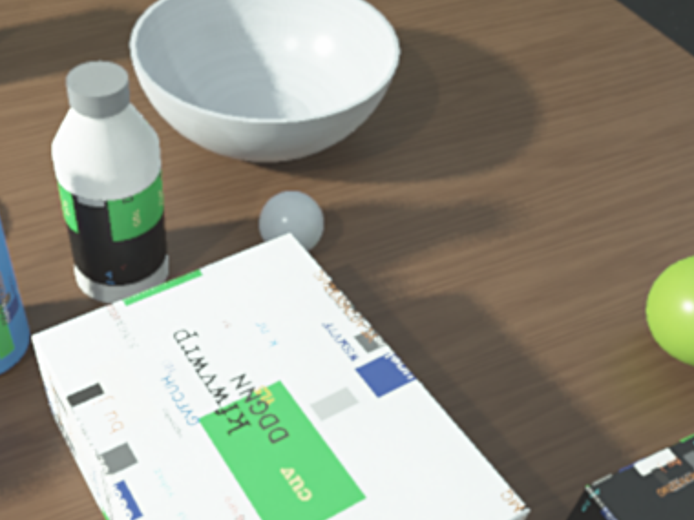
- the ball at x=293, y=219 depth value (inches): 20.1
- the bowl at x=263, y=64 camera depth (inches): 25.9
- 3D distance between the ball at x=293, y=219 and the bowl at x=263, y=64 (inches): 7.7
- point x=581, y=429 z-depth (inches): 18.5
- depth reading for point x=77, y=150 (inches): 16.8
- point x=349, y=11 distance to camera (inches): 25.0
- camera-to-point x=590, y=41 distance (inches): 29.2
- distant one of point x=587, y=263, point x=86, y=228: point x=587, y=263
